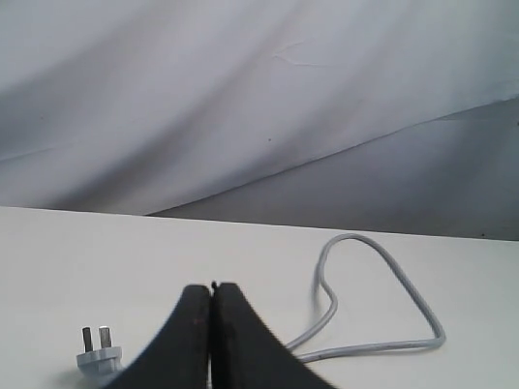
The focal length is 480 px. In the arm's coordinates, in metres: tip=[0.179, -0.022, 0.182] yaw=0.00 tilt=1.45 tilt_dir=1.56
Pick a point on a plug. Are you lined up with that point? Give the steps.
Plug: pixel (98, 355)
Where the gripper would land if lowered straight down: below the image
Gap right in the image ≈ -0.067 m
Gap up in the image ≈ 0.195 m
Image right, in the arm's axes = (cos(yaw), sin(yaw)) = (cos(0.00), sin(0.00)) = (1.000, 0.000)
Image up, in the arm's axes = (-sin(yaw), cos(yaw)) = (0.000, 1.000)
Move = gap right × image right + gap up × image up = -0.067 × (1.000, 0.000) + 0.195 × (0.000, 1.000) = (-0.067, 0.195) m
New position = tip + move = (0.179, -0.022) + (-0.067, 0.195) = (0.112, 0.173) m
Distance to move = √((-0.067)² + 0.195²) = 0.206 m
Lined up (within 0.02 m)? 0.206 ≥ 0.02, so no
